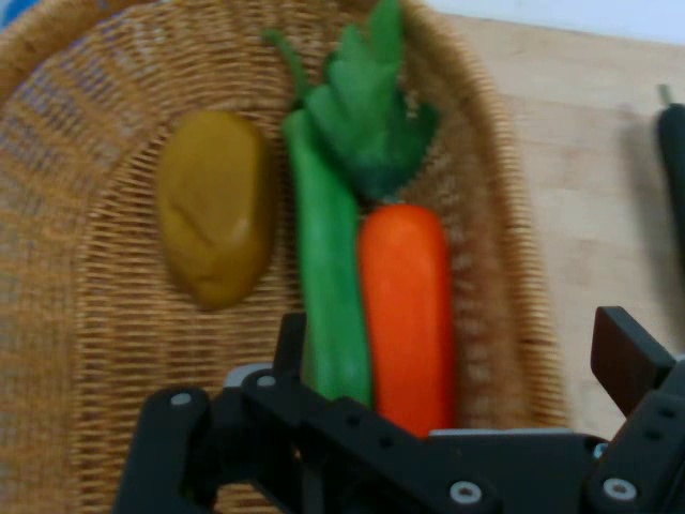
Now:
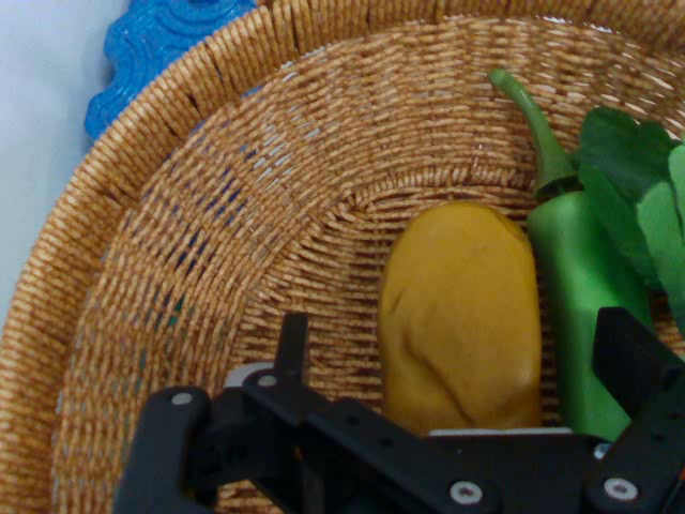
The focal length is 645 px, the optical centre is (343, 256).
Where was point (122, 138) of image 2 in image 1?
out of view
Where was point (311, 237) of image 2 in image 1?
[141, 150]
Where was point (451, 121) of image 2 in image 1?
[237, 64]
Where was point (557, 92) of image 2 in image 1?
[303, 41]
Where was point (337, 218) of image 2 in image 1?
[159, 137]
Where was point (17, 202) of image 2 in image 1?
out of view
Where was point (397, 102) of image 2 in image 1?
[196, 50]
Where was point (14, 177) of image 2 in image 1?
out of view
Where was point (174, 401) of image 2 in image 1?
on the gripper
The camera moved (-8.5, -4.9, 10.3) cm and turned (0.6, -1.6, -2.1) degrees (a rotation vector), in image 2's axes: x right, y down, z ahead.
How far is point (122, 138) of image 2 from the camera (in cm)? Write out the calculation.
Same point in image 1: out of view, so can't triangulate
Depth ≈ 20.2 cm
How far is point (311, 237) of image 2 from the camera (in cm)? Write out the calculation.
Same point in image 1: (141, 150)
Lens distortion: small
Corrected for the turn = (141, 150) rotated by (-0.6, 1.6, 2.1) degrees = (165, 151)
Disparity in x = 165 - 311 = -146 px
Pixels from centre = 165 - 343 = -178 px
Depth = (focal length · move right - pixels from centre · move ahead) / disparity = (645 · (-8.5) - (-178) · 10.3) / (-146) = (-5482.5 - (-1833.4)) / (-146) = -3649.1 / (-146) = 25.0 cm
